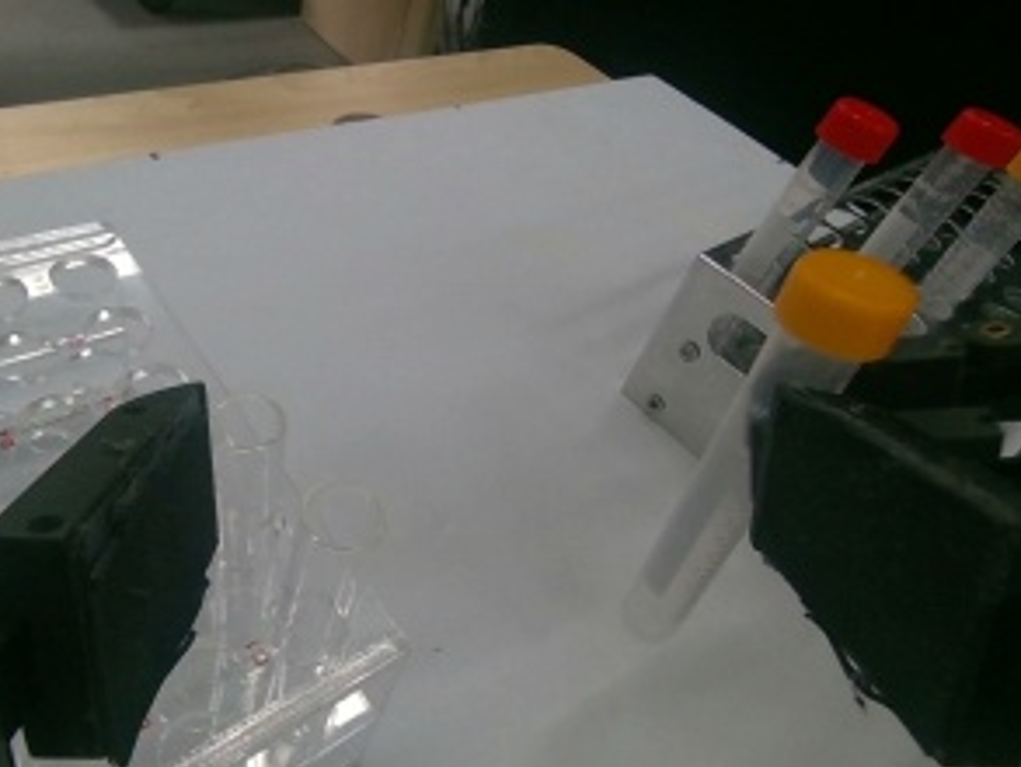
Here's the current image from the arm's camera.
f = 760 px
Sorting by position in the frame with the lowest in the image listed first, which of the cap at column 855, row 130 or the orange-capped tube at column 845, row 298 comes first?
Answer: the orange-capped tube
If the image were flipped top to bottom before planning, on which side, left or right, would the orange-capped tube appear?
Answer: right
